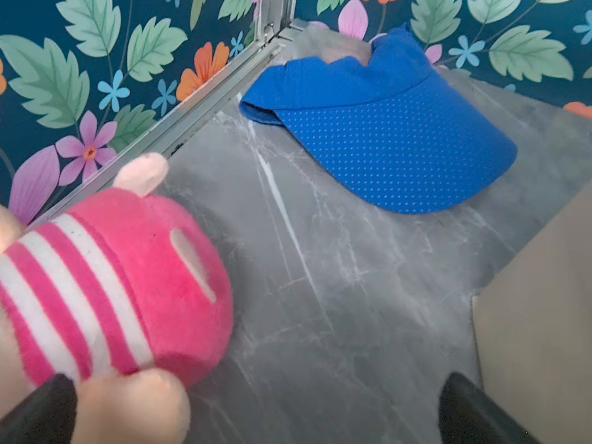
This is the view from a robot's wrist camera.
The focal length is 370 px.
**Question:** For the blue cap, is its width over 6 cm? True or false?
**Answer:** True

